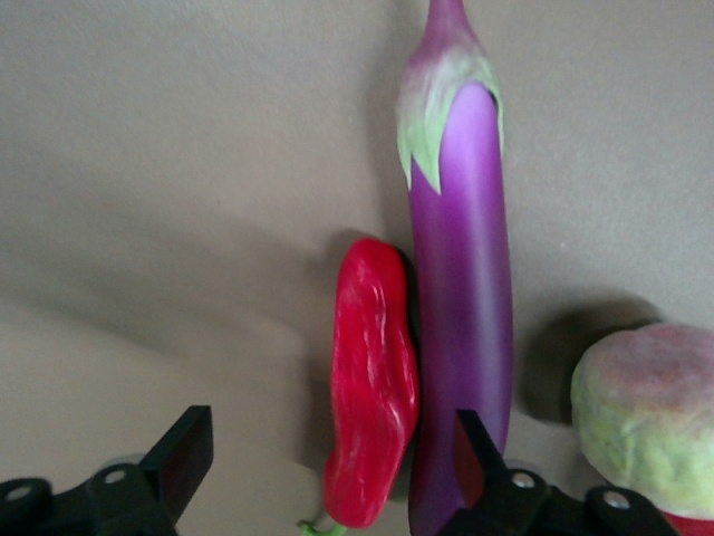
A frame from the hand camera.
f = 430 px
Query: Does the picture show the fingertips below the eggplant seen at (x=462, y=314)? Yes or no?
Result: yes
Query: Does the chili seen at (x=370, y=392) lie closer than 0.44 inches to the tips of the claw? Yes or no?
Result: no
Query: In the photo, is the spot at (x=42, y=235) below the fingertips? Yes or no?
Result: no
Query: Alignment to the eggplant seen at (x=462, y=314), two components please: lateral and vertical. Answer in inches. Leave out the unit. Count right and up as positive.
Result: [1.9, 1.8]
